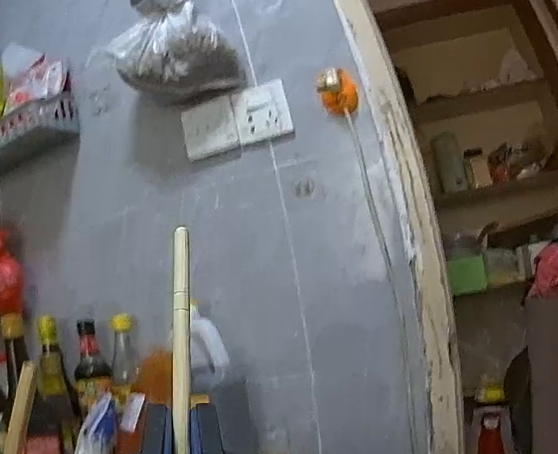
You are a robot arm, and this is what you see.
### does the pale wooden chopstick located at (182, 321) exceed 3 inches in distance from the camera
Yes.

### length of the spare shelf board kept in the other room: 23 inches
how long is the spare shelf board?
the spare shelf board is 23 inches long.

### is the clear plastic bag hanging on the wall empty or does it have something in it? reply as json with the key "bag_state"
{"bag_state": "has something in it"}

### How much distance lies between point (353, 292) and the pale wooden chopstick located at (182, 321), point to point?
20.1 inches.

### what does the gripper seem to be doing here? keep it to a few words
holding up a thin wooden stick

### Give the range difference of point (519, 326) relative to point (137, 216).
37.5 inches.

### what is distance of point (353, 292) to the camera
25.5 inches.

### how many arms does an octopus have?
an octopus has eight arms.

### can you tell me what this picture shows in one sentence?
it's a tilted view of a grey kitchen-like wall with sockets, a hanging bag and a row of bottles, next to a worn door frame and some cluttered shelves.

